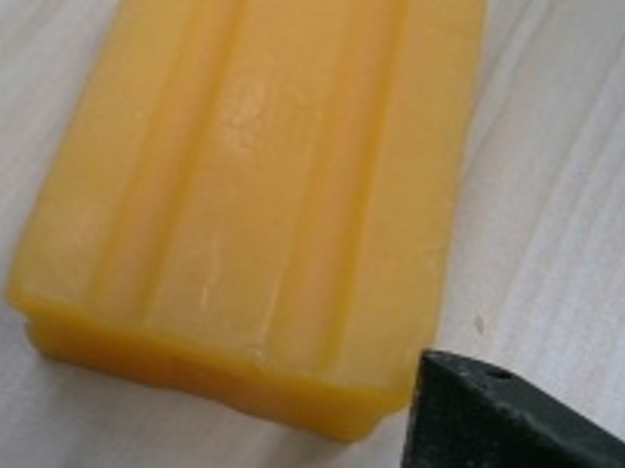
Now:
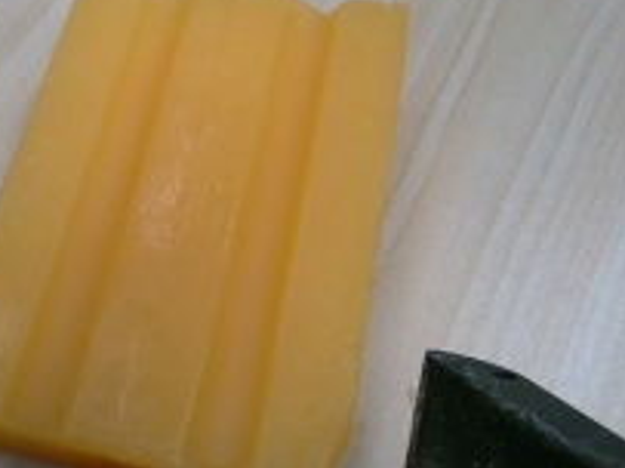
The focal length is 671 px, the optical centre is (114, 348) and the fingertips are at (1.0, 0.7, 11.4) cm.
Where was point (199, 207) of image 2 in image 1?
[281, 116]
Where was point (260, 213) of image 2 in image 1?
[342, 124]
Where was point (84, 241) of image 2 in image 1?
[165, 147]
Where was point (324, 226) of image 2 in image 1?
[407, 137]
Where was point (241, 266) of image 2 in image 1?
[323, 172]
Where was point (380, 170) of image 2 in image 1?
[463, 88]
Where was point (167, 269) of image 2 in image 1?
[249, 173]
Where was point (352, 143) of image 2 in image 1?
[435, 61]
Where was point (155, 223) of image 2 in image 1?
[236, 130]
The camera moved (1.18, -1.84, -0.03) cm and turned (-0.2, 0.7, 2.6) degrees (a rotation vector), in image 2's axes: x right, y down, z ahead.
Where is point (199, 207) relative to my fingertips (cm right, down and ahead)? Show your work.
Match in image 1: (281, 116)
Lens distortion: small
Without the rotation = (281, 116) rotated by (0.2, -0.7, -2.6) degrees = (262, 107)
Shift in y = 107 − 207 = -100 px
Pixels from centre = 107 − 348 = -241 px
Depth = (focal length × move down − pixels from centre × move ahead) / shift = (671 × (-1.84) − (-241) × (-0.03)) / (-100) = (-1234.64 − 7.23) / (-100) = -1241.87 / (-100) = 12.4 cm
Right of the camera = (x − centre x) × depth / focal length = (199 − 114) × 12.4 / 671 = 1.6 cm
Down from the camera = (y − centre y) × depth / focal length = (207 − 348) × 12.4 / 671 = -2.6 cm
From the fingertips = (right, down, depth) − fingertips = (1.6, -2.6, 12.4) − (1.0, 0.7, 11.4) = (0.6, -3.3, 1.0) cm
Between the fingers? no
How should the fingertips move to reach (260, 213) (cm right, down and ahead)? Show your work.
Match in image 1: (342, 124)
Lens distortion: small
Without the rotation = (342, 124) rotated by (0.2, -0.7, -2.6) degrees = (323, 112)
Shift in y = 112 − 213 = -101 px
Pixels from centre = 112 − 348 = -236 px
Depth = (focal length × move down − pixels from centre × move ahead) / shift = (671 × (-1.84) − (-236) × (-0.03)) / (-101) = (-1234.64 − 7.08) / (-101) = -1241.72 / (-101) = 12.3 cm
Right of the camera = (x − centre x) × depth / focal length = (260 − 114) × 12.3 / 671 = 2.7 cm
Down from the camera = (y − centre y) × depth / focal length = (213 − 348) × 12.3 / 671 = -2.5 cm
From the fingertips = (right, down, depth) − fingertips = (2.7, -2.5, 12.3) − (1.0, 0.7, 11.4) = (1.7, -3.2, 0.9) cm
Between the fingers? no
